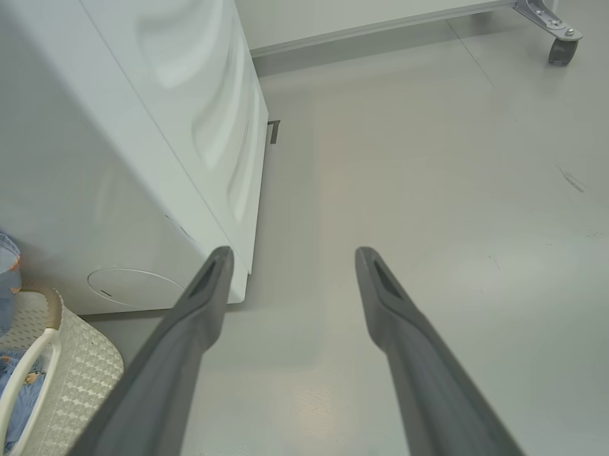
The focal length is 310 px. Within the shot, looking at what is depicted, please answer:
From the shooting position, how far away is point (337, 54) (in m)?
0.850

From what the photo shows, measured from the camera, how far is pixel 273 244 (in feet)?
1.506

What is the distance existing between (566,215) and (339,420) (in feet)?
1.231

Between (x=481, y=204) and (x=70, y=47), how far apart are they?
46.3cm

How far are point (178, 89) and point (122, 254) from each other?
0.514 feet

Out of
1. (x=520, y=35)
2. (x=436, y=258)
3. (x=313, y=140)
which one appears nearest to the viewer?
(x=436, y=258)

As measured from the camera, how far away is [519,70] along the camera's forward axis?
0.639 m

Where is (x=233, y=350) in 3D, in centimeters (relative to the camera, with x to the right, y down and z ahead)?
(-8.6, 14.6, 35.5)

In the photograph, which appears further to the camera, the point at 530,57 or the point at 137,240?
the point at 530,57

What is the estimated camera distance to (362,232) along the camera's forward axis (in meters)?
0.444

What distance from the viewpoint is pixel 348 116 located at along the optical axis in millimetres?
644

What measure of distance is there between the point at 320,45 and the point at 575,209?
0.749 m

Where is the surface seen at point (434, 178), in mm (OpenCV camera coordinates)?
(191, -74, 490)

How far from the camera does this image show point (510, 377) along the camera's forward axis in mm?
295

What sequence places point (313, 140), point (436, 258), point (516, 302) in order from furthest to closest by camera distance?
point (313, 140) > point (436, 258) > point (516, 302)

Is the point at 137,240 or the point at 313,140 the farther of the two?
the point at 313,140

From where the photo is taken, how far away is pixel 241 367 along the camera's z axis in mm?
341

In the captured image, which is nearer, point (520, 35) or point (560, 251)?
point (560, 251)

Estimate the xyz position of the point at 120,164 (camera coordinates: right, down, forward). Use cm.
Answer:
(-12.3, -4.2, 20.1)

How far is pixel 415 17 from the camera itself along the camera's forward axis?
2.328 ft

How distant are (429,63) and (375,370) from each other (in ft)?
2.209

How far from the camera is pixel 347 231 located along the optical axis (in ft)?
1.475

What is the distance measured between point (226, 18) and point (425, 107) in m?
0.381
